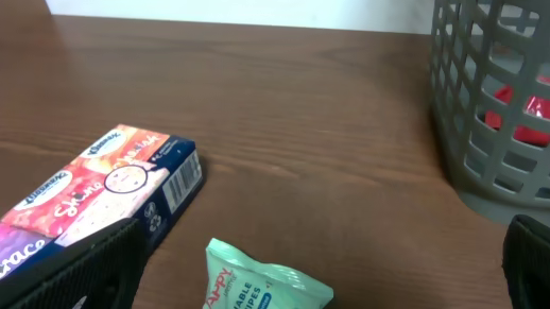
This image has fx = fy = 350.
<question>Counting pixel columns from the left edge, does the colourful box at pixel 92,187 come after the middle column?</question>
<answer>no</answer>
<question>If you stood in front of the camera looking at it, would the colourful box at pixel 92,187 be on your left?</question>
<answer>no</answer>
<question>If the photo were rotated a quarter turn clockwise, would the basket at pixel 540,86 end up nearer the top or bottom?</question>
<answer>bottom</answer>
